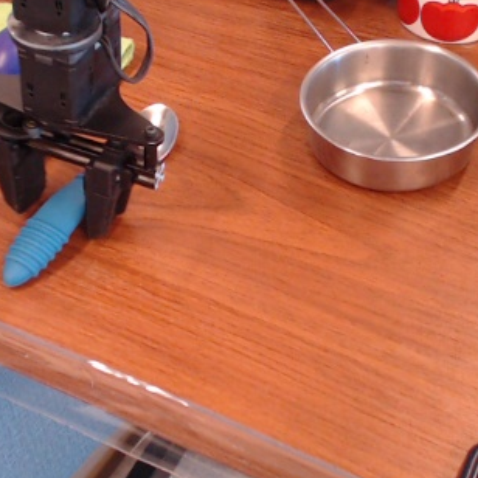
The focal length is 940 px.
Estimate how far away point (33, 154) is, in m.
0.47
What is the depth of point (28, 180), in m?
0.48
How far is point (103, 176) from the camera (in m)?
0.43
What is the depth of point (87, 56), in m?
0.41
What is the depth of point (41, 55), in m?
0.39
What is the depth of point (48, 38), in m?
0.40
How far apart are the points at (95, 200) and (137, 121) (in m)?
0.04
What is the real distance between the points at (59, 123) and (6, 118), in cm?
3.5
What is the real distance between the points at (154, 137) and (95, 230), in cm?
6.5
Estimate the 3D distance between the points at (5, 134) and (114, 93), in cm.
5.5
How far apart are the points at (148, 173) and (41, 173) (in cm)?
8.0
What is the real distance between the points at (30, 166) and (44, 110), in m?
0.06
